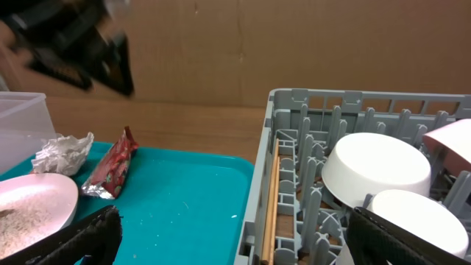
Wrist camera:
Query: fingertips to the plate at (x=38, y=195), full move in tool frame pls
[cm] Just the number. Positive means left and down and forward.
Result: 28.2, 15.4, 19.8
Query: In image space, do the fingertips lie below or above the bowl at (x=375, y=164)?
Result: below
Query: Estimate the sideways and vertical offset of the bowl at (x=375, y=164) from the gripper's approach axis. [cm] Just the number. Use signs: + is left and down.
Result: -15.3, 6.8
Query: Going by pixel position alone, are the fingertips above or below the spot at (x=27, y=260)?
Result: above
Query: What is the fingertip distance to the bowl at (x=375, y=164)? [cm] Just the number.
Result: 22.4
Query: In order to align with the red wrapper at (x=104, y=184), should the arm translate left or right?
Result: left
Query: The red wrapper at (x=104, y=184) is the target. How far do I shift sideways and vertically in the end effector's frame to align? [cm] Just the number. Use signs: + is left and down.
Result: 18.2, 13.4
